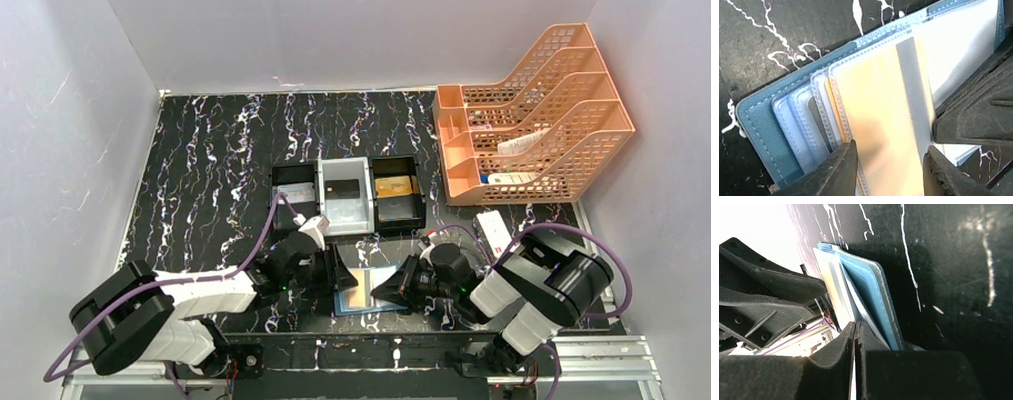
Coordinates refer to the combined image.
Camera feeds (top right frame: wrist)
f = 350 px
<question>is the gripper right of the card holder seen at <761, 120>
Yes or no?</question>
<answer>Yes</answer>
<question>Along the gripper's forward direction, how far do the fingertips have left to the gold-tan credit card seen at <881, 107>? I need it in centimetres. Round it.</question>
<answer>Approx. 2 centimeters.</answer>
